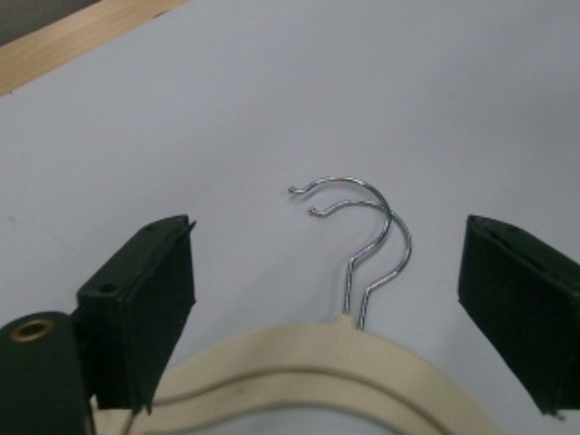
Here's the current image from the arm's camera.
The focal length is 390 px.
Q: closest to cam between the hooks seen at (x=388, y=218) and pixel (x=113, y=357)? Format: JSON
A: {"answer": "pixel (x=113, y=357)"}
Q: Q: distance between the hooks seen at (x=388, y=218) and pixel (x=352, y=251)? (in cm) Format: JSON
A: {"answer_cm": 2.7}
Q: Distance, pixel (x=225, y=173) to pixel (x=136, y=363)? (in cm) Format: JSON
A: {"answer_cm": 15.8}
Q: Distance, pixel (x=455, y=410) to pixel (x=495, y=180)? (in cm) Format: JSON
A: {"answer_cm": 12.5}
